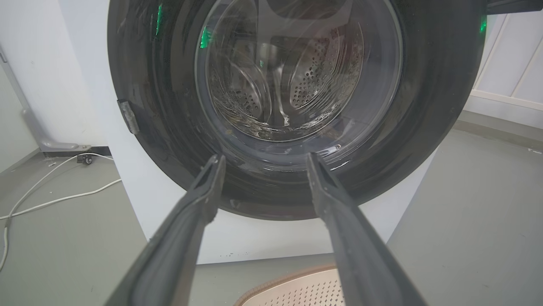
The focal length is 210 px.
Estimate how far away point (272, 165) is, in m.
0.40
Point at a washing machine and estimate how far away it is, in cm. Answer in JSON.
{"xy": [170, 75], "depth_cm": 27.9}
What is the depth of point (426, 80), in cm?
29.9
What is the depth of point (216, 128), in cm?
35.3
